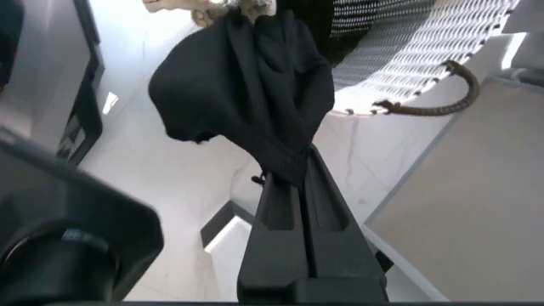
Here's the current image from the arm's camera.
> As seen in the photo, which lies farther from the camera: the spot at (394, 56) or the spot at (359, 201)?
The spot at (359, 201).
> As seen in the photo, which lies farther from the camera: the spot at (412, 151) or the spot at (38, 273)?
The spot at (412, 151).
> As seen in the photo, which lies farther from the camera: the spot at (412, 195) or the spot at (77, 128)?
The spot at (412, 195).
